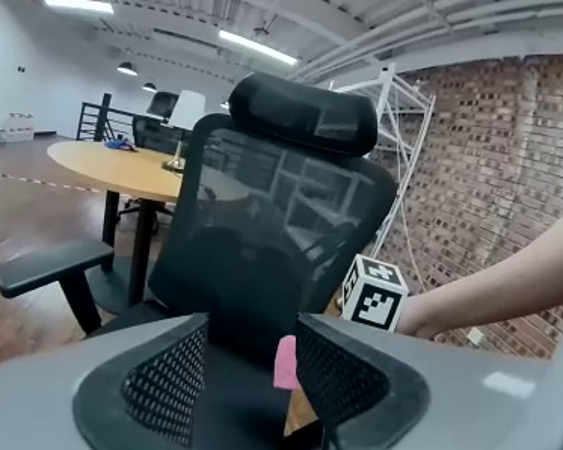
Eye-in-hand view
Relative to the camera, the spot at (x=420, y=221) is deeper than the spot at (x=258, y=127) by 133.3 centimetres.
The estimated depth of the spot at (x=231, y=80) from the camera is 476.5 centimetres.
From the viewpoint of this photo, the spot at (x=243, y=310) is 53.3 centimetres away.
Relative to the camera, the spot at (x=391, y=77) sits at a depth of 154.4 centimetres.
